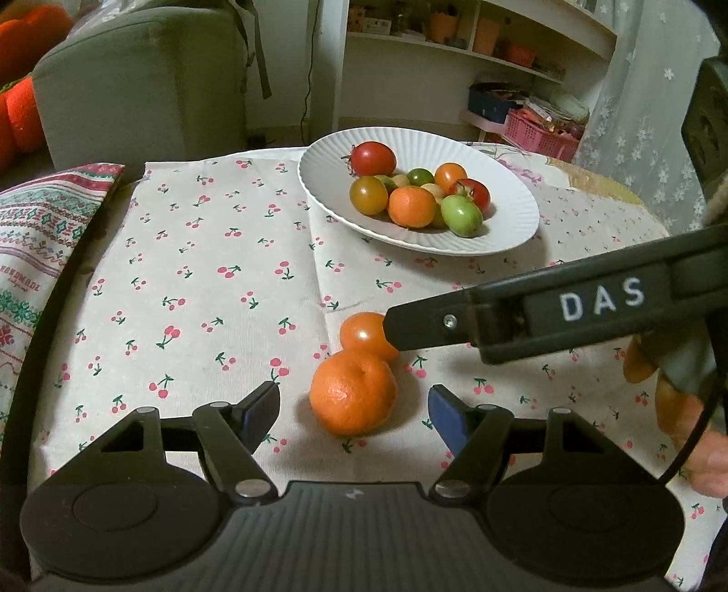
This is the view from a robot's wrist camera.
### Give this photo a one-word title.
Fruit

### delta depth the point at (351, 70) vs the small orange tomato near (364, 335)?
802 mm

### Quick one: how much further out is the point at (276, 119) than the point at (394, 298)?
797 mm

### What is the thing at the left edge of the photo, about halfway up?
A patterned cushion

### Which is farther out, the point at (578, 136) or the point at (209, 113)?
the point at (578, 136)

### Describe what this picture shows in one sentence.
A black gripper points at two orange fruits on a cherry-print cloth, with a white bowl of colourful tomatoes and other fruit behind them.

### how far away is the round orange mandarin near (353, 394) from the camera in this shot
149 mm

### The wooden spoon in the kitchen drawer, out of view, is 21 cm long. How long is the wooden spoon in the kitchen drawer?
21 cm

